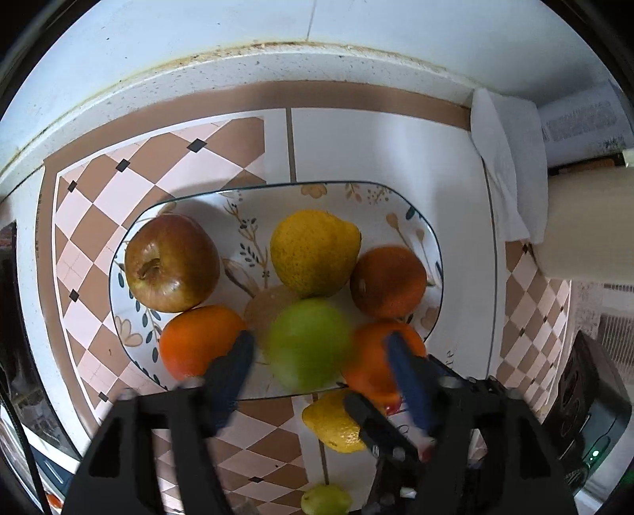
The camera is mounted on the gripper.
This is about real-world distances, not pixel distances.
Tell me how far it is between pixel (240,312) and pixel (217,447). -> The distance is about 0.164 m.
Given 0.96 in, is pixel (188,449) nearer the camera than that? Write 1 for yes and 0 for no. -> 0
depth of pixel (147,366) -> Around 0.152 m.
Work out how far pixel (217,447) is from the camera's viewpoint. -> Close to 0.192 m.
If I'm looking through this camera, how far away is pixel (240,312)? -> Approximately 0.183 m.
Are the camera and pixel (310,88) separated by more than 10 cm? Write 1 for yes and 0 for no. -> 1
